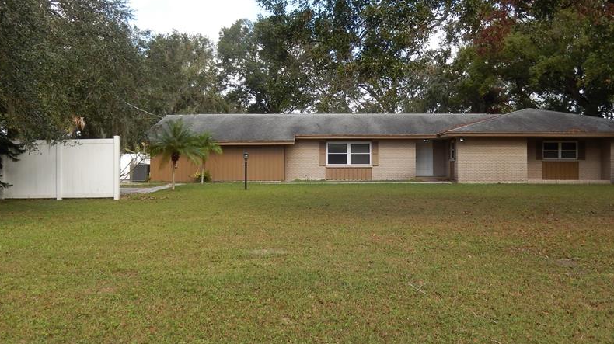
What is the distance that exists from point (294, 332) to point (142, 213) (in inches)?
329

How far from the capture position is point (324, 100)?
40.6 ft

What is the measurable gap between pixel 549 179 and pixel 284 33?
1815 centimetres

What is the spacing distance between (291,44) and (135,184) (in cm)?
1521

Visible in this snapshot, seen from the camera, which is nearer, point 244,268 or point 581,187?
point 244,268

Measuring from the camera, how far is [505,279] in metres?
5.26

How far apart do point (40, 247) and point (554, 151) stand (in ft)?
76.5

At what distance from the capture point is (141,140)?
825 inches

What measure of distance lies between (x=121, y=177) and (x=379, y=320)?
26877mm

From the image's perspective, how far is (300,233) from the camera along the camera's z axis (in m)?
8.33

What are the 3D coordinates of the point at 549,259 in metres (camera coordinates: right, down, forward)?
(2.92, 1.06, 6.15)

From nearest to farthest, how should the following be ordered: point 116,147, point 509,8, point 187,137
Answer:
1. point 509,8
2. point 116,147
3. point 187,137

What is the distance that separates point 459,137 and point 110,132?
1504 cm

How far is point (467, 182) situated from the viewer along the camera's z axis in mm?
23779

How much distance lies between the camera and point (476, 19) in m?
9.96

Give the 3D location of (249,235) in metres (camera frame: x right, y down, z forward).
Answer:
(-0.90, 0.99, 8.10)

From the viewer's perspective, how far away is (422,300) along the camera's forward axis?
4537 mm

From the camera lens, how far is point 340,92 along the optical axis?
40.5 ft

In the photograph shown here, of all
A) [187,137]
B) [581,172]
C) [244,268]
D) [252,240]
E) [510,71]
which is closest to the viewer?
[244,268]

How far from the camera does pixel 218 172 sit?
26.3 m

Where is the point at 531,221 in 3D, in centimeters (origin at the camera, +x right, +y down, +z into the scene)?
(424, 94, 964)

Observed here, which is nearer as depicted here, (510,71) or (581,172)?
(581,172)
